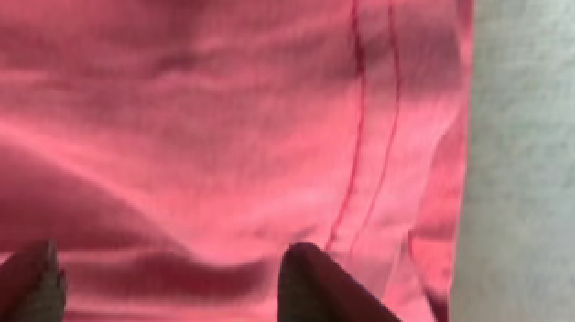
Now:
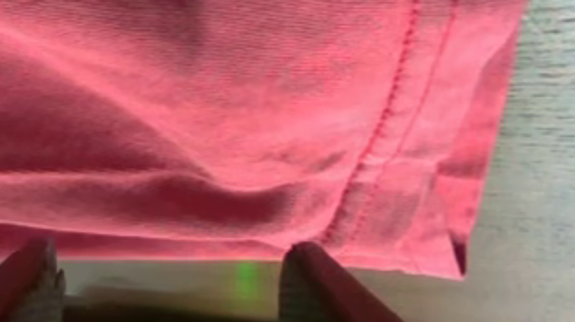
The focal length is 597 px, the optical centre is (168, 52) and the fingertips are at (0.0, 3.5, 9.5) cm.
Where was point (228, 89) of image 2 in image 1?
[201, 177]
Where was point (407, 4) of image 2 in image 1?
[356, 99]
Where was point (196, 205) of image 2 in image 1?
[180, 280]
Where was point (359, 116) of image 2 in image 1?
[326, 194]
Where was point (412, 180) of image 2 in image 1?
[384, 248]
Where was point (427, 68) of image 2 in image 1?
[382, 151]
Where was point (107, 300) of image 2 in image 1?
out of view
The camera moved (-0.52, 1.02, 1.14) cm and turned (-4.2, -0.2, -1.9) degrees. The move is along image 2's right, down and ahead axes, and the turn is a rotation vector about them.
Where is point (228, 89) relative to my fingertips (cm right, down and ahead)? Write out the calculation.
In image 1: (201, 177)
Lens distortion: small
Corrected for the turn = (201, 177) rotated by (4.2, 0.2, 1.9) degrees = (199, 133)
Parallax in y = 133 - 89 = 44 px
Pixels from centre = 133 - 52 = 81 px
Depth = (focal length * move down - pixels from centre * move ahead) / parallax = (597 * 1.02 - 81 * 1.14) / 44 = (608.94 - 92.34) / 44 = 516.6 / 44 = 11.7 cm
Right of the camera = (x - centre x) * depth / focal length = (228 - 168) * 11.7 / 597 = 1.2 cm
Down from the camera = (y - centre y) * depth / focal length = (89 - 52) * 11.7 / 597 = 0.7 cm
Offset = (right, down, depth) - fingertips = (1.2, 0.7, 11.7) - (0.0, 3.5, 9.5) = (1.2, -2.8, 2.2) cm
If I closed now, would that point be between the fingertips? no
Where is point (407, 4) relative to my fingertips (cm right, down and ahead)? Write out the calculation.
In image 1: (356, 99)
Lens distortion: small
Corrected for the turn = (356, 99) rotated by (4.2, 0.2, 1.9) degrees = (357, 61)
Parallax in y = 61 - 4 = 57 px
Pixels from centre = 61 - 52 = 9 px
Depth = (focal length * move down - pixels from centre * move ahead) / parallax = (597 * 1.02 - 9 * 1.14) / 57 = (608.94 - 10.26) / 57 = 598.68 / 57 = 10.5 cm
Right of the camera = (x - centre x) * depth / focal length = (407 - 168) * 10.5 / 597 = 4.2 cm
Down from the camera = (y - centre y) * depth / focal length = (4 - 52) * 10.5 / 597 = -0.8 cm
Offset = (right, down, depth) - fingertips = (4.2, -0.8, 10.5) - (0.0, 3.5, 9.5) = (4.2, -4.3, 1.0) cm
If I closed now, would that point be between the fingertips? no
